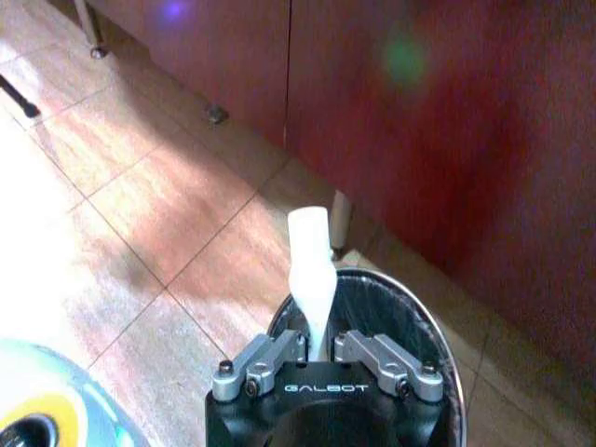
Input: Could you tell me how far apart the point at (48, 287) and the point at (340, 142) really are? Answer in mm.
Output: Roughly 684 millimeters.
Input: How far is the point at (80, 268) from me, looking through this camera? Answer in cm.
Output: Roughly 70.3 centimeters.
